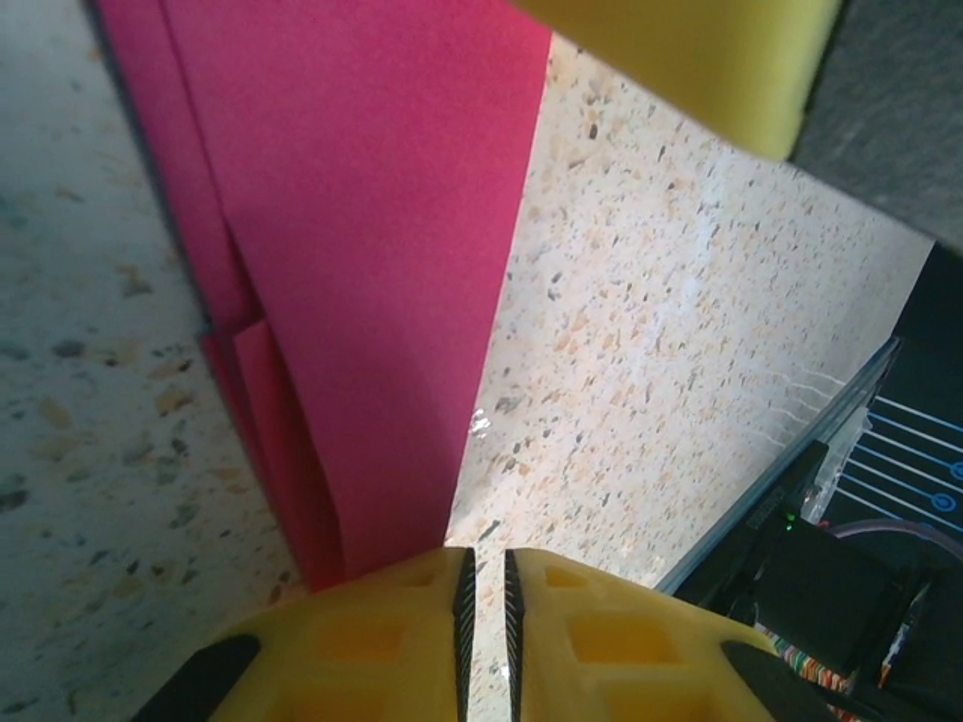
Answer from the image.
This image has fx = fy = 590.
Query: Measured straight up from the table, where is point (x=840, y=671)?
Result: About 6.7 centimeters
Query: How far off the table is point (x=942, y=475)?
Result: About 7.6 centimeters
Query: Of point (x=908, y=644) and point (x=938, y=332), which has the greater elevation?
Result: Point (x=908, y=644)
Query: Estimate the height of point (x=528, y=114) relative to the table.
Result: About 0.0 centimeters
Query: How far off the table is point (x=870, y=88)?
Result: About 4.1 centimeters
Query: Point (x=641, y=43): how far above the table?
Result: About 2.8 centimeters
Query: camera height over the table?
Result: About 5.2 centimeters
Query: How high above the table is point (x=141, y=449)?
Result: About 0.0 centimeters
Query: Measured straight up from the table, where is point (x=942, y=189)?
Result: About 4.6 centimeters
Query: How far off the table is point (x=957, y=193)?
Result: About 4.7 centimeters
